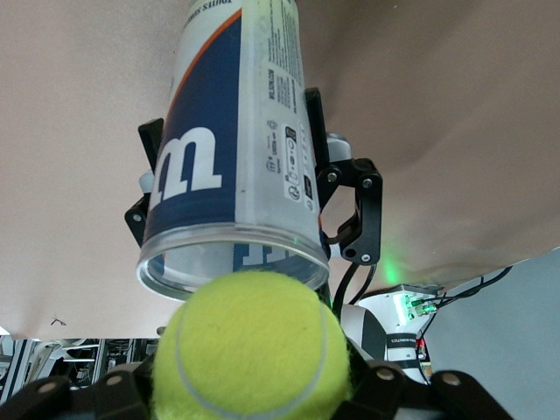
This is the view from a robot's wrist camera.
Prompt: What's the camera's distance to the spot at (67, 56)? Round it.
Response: Roughly 0.27 meters

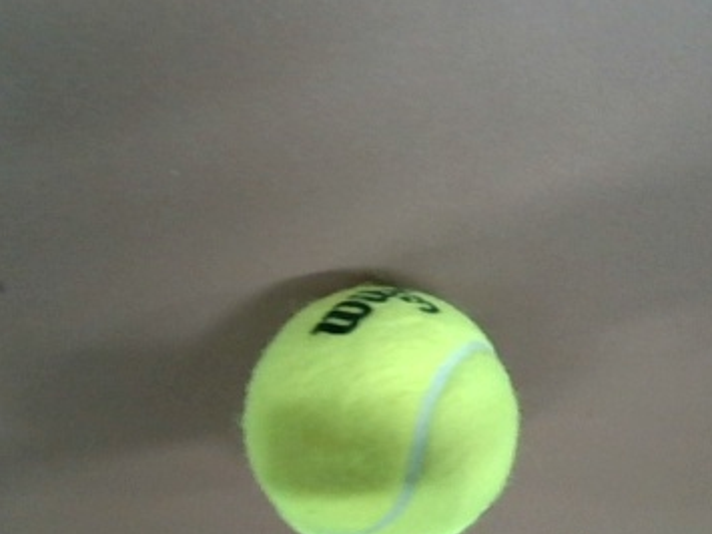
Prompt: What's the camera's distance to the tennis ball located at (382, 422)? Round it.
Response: Roughly 0.17 meters

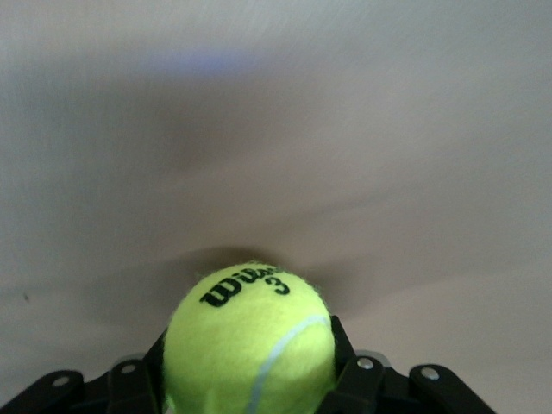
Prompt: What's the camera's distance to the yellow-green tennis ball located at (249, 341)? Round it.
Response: Roughly 0.11 meters

